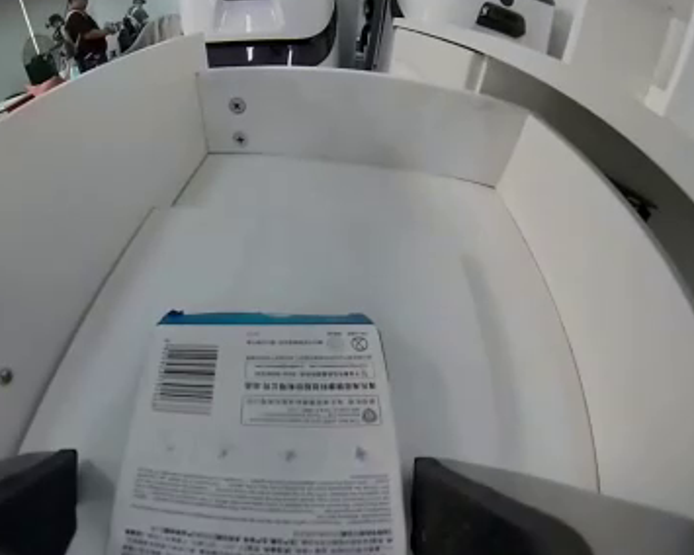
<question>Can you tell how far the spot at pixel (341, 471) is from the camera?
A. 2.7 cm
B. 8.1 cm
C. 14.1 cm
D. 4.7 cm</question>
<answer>B</answer>
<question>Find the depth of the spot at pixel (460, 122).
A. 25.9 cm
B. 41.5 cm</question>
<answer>A</answer>
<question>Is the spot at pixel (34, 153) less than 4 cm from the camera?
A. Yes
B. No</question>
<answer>B</answer>
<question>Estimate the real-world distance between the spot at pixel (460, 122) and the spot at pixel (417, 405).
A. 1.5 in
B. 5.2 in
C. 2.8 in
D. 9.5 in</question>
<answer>D</answer>
